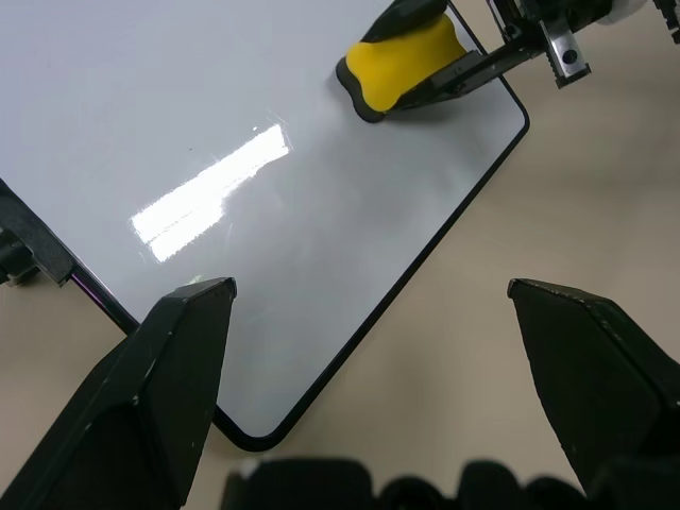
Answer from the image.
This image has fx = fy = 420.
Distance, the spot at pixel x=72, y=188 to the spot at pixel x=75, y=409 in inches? approx. 4.3 inches
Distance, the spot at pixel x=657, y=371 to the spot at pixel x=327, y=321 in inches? approx. 5.1 inches
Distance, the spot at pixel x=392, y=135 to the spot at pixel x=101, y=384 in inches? approx. 7.7 inches
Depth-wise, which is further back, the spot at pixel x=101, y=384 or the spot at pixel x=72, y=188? the spot at pixel x=72, y=188
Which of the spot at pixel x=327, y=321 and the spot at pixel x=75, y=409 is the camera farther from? the spot at pixel x=327, y=321
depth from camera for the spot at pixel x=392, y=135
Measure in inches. approx. 8.9 inches
